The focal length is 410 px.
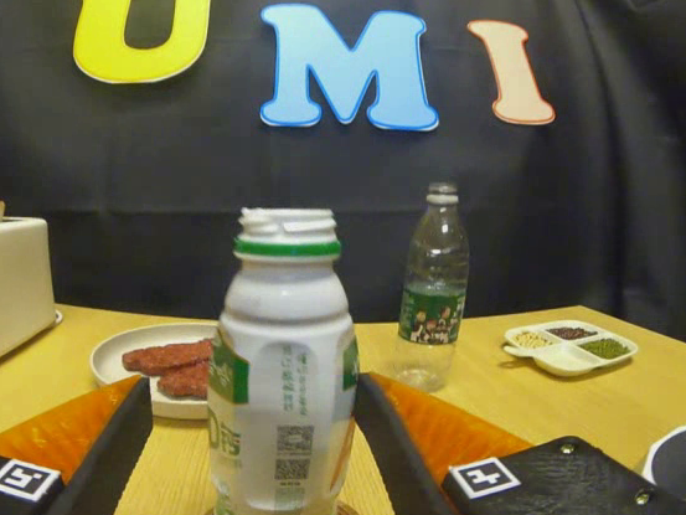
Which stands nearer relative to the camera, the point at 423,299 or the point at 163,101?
the point at 423,299

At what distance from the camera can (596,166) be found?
29.62 inches

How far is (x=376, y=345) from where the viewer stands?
1.449 ft

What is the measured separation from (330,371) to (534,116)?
0.82 metres

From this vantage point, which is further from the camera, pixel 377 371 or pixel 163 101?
pixel 163 101

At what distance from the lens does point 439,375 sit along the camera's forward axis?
0.35 meters

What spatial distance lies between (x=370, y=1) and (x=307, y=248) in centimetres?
75.8

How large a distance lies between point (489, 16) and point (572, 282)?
675 millimetres

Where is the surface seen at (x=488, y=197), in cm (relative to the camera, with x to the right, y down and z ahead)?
(27.8, -12.1, 73.1)

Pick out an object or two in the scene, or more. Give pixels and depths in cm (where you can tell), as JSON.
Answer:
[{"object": "clear water bottle", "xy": [433, 287]}, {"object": "plate", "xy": [127, 358], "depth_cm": 28.9}, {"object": "small divided tray", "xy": [570, 346], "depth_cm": 41.6}]

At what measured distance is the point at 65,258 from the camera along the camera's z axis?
57.0cm

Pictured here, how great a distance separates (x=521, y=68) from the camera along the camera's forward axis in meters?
0.72

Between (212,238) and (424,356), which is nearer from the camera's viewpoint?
(424,356)

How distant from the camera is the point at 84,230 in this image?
1.877ft

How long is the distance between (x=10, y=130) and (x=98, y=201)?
0.24 meters

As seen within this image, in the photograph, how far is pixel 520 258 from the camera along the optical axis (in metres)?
0.76

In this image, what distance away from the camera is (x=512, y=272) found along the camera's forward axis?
0.77m

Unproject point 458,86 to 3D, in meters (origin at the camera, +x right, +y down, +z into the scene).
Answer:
(0.235, -0.362, 0.693)
